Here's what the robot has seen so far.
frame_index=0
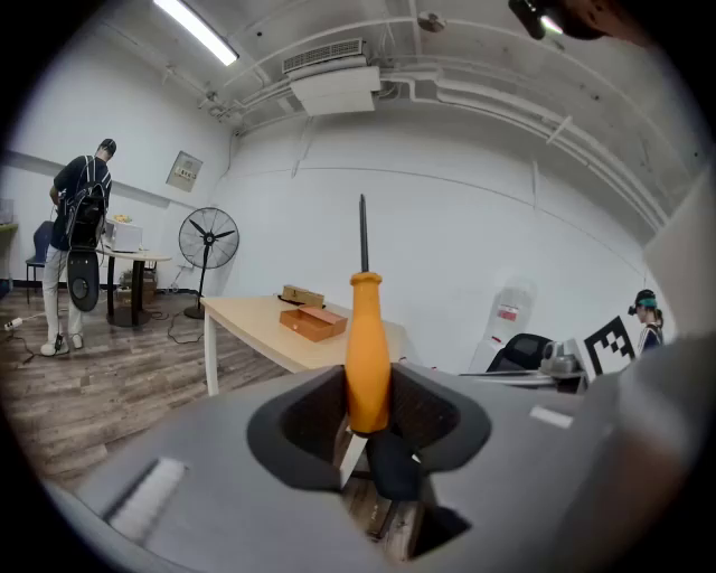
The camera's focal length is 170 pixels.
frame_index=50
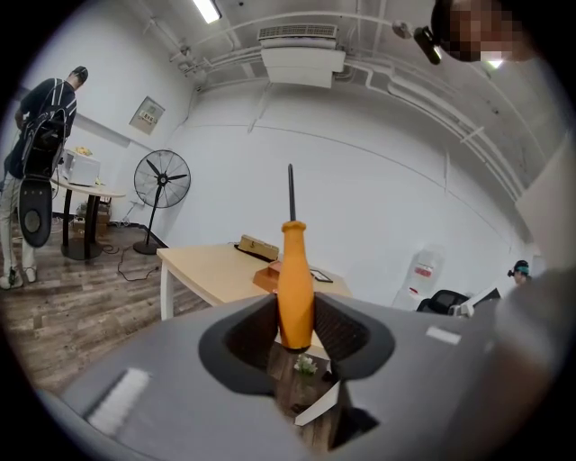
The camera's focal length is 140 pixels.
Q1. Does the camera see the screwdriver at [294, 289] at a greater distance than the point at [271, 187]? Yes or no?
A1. No

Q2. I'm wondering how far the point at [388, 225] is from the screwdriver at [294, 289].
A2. 1444 millimeters

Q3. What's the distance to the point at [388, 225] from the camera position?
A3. 1173 millimeters

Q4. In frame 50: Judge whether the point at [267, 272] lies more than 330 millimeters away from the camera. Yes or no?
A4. Yes

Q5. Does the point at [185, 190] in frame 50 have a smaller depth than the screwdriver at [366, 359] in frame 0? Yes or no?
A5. No

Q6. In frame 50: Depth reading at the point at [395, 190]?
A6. 1171 millimeters

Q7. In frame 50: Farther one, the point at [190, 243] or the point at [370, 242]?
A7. The point at [190, 243]

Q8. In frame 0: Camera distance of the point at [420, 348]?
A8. 1304 millimeters

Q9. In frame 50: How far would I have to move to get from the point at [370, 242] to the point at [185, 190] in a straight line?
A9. 2421 millimeters

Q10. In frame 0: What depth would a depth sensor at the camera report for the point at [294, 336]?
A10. 663 millimeters

